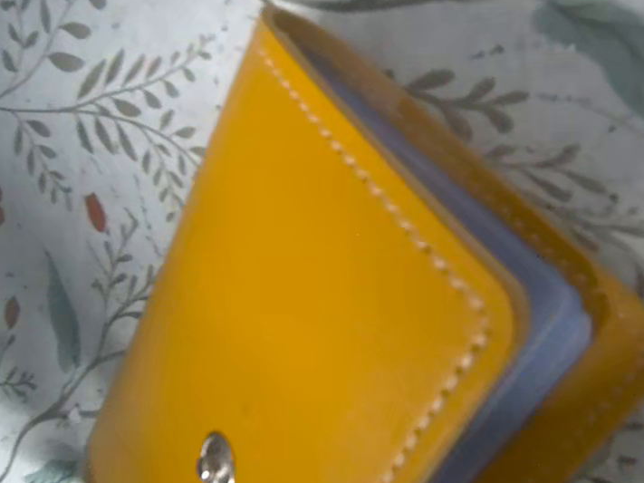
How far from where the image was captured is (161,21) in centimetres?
13.9

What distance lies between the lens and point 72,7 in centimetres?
15.6

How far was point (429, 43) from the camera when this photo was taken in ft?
0.34

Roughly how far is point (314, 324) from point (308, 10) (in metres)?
0.06

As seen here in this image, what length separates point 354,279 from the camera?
72 millimetres

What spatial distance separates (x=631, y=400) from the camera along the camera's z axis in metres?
0.08

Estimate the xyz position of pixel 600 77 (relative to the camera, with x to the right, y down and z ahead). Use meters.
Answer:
(0.042, -0.023, 0.087)

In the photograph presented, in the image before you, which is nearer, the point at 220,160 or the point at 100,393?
the point at 220,160

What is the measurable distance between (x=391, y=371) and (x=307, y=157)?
0.093 feet

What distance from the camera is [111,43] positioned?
0.490 ft

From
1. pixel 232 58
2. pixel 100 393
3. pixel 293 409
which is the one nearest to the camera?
pixel 293 409

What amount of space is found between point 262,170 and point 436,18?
0.04 meters

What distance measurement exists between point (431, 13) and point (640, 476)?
78 mm

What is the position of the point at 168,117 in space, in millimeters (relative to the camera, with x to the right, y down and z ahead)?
(-33, -25, 141)

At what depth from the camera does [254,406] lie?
87 millimetres

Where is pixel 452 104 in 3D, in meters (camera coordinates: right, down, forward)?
(0.022, -0.021, 0.101)

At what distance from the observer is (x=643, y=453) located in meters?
0.09

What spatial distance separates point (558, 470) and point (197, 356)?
0.189ft

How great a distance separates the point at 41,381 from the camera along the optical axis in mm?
182

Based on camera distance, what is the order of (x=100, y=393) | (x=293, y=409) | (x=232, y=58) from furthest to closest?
(x=100, y=393)
(x=232, y=58)
(x=293, y=409)

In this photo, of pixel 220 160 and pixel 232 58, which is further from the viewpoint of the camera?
pixel 232 58
